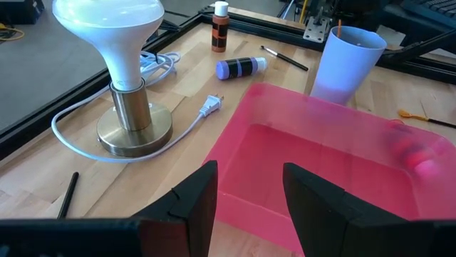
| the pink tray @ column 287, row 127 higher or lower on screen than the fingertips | higher |
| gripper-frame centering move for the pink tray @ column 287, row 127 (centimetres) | 7.5 to the right, 5.9 down |
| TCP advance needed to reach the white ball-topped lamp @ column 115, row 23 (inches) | 4.3 |
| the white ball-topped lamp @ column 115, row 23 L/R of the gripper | left |
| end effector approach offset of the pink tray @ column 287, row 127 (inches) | 9.1 |
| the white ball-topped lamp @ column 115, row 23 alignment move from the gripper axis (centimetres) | 10.5 to the left, 7.4 up |
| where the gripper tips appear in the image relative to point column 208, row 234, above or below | above |
